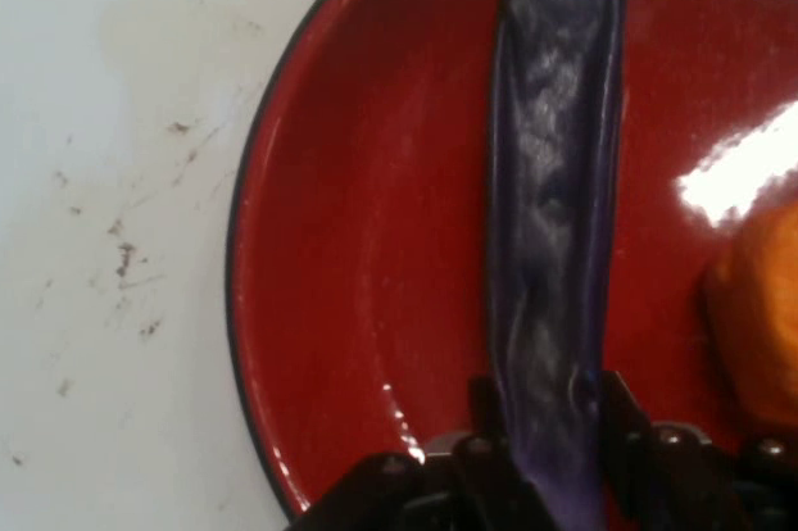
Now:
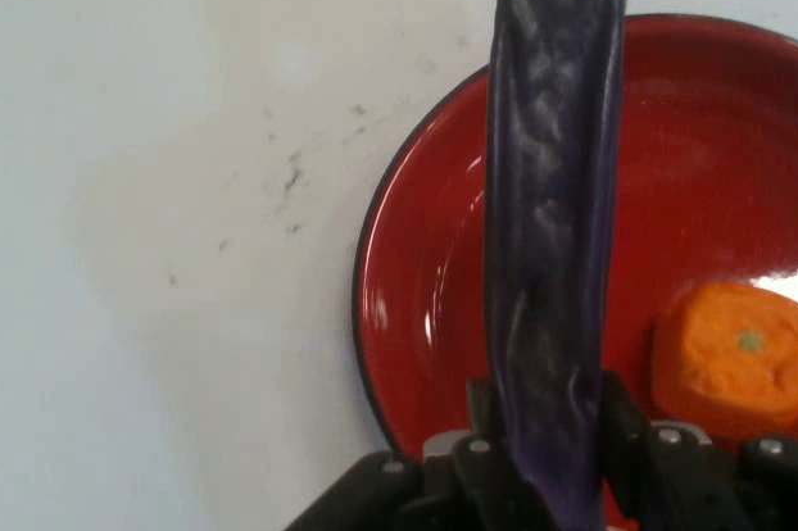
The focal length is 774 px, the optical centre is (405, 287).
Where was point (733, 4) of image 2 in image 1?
out of view
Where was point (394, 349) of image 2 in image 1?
[341, 463]
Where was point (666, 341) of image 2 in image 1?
[736, 320]
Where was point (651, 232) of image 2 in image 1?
[645, 152]
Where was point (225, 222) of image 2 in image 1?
[57, 353]
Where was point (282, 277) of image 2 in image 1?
[160, 402]
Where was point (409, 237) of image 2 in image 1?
[305, 290]
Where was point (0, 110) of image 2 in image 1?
out of view
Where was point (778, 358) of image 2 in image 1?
out of view
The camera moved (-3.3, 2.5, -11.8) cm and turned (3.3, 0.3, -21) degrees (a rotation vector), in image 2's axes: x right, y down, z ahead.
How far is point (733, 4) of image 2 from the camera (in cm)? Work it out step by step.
Match in image 1: out of view, so can't triangulate
Estimated depth ≈ 37.0 cm
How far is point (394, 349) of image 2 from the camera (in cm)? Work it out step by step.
Match in image 1: (341, 463)
Lens distortion: small
With the camera's turn undone = (341, 463) rotated by (-3.3, -0.3, 21) degrees = (268, 474)
Parallax in x = 268 - 394 = -126 px
Pixels from centre = 268 - 405 = -137 px
Depth = (focal length * move right - pixels from centre * move ahead) / parallax = (774 * (-3.3) - (-137) * (-11.8)) / (-126) = (-2554.2 - 1616.6) / (-126) = -4170.8 / (-126) = 33.1 cm
